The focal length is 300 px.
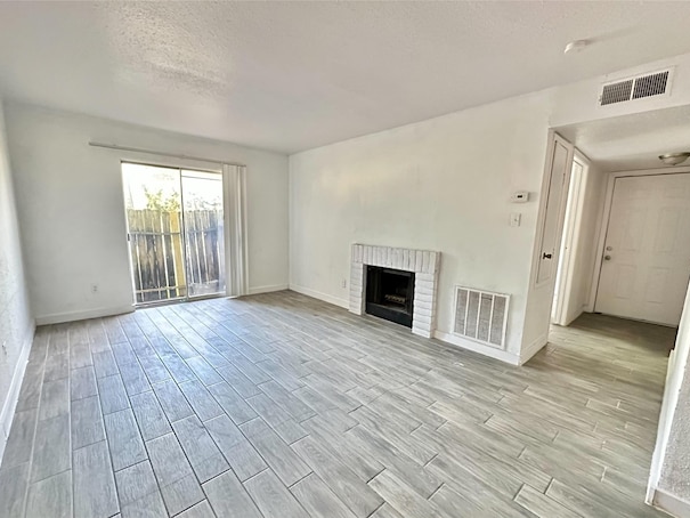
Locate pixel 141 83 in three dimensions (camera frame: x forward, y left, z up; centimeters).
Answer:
(248, 173, 149)

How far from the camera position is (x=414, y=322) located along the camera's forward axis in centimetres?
353

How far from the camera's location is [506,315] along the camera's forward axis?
2854 millimetres

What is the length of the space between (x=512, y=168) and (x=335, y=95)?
1745mm

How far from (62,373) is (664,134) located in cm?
548

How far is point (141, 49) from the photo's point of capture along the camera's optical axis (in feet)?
6.45

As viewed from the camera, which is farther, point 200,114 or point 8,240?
point 200,114

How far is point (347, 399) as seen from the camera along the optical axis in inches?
86.6

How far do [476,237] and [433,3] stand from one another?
2.07m

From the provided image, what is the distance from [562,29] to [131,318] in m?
4.90

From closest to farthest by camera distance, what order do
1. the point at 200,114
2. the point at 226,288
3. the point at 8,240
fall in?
the point at 8,240 → the point at 200,114 → the point at 226,288

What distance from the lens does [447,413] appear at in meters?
2.09

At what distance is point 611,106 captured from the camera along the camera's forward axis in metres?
2.25

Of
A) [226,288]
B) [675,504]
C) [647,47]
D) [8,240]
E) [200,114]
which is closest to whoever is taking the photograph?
[675,504]

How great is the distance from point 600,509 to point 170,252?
5.15 meters

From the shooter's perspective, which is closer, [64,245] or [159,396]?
[159,396]

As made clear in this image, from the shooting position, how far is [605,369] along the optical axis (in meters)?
2.81

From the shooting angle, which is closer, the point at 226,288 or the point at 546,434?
the point at 546,434

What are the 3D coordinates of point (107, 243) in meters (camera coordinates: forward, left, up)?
(3.72, 3.04, 0.20)

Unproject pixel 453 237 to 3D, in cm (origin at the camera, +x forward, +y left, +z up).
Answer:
(322, -116, 23)

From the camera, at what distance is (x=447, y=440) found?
1830 mm

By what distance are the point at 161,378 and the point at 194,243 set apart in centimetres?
276

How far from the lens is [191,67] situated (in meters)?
2.19
